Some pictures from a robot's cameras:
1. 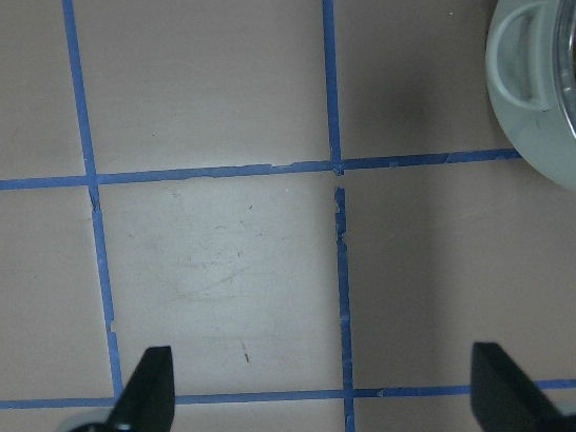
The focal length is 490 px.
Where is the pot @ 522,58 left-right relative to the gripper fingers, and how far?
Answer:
16.4 cm right
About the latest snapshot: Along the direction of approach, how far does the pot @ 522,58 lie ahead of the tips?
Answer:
20.9 cm
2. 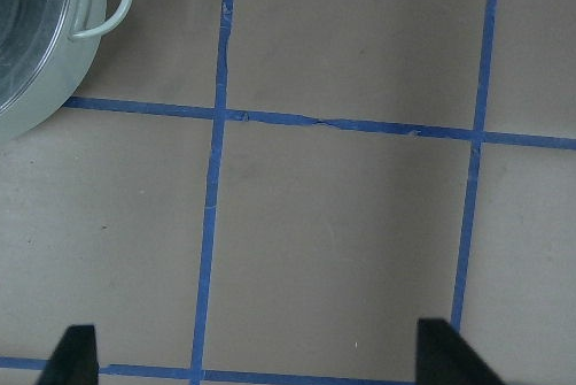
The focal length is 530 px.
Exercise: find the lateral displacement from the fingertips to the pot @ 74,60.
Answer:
11.4 cm left
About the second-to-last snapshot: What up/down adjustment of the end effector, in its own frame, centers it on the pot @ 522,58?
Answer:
12.6 cm up
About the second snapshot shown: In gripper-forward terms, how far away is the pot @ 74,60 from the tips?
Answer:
23.4 cm
